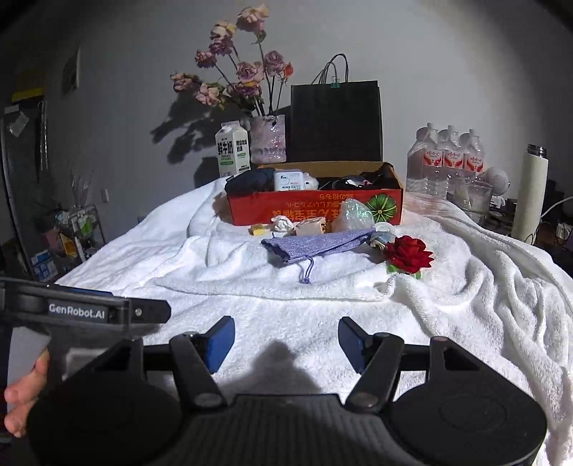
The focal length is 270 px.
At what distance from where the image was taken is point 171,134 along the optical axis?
0.988 m

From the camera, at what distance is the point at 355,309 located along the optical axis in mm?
259

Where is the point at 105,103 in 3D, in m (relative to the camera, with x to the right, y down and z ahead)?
(-1.052, -0.885, 1.072)

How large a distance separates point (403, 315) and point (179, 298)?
9.94 inches

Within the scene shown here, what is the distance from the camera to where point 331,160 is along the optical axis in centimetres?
67.7

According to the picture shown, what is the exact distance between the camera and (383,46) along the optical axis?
54.8cm

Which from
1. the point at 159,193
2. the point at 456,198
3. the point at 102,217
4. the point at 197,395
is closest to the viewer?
the point at 197,395

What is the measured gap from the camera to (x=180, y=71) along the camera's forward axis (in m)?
0.831

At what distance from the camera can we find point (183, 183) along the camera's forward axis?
3.527 ft

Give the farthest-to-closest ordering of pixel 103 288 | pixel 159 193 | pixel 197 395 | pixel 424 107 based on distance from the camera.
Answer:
1. pixel 159 193
2. pixel 424 107
3. pixel 103 288
4. pixel 197 395

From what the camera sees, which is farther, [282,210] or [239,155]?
[239,155]

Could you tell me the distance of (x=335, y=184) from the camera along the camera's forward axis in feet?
1.977

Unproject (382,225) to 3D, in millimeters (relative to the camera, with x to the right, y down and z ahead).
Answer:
(161, -55, 436)

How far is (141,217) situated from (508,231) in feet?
5.166

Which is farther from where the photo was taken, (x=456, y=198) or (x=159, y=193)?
(x=159, y=193)

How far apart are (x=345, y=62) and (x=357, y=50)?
0.191ft

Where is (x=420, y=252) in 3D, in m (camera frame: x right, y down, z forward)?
(0.156, -0.006, 0.289)

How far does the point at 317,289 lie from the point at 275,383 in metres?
0.115

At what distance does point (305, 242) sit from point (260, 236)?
0.466 ft

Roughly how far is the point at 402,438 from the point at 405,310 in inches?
8.84

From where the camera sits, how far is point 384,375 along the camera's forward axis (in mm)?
66

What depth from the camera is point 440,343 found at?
3.12 inches

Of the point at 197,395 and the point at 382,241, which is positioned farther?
the point at 382,241
